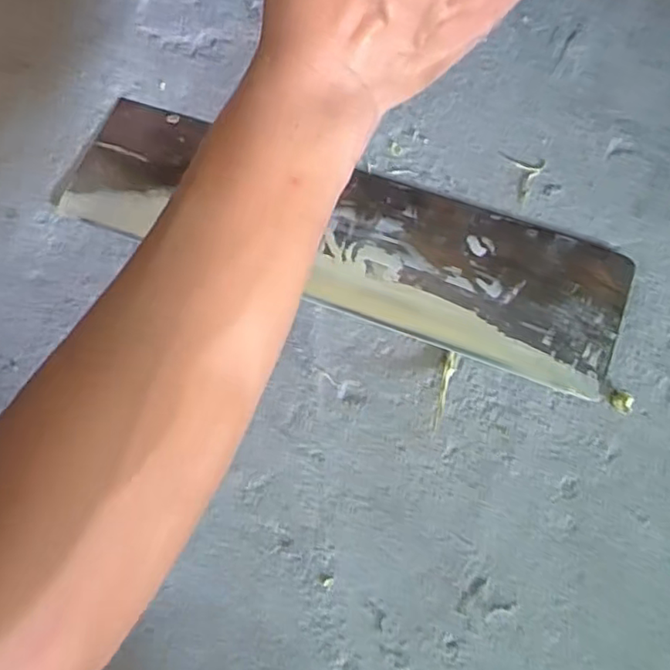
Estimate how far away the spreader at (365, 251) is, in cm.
35.8
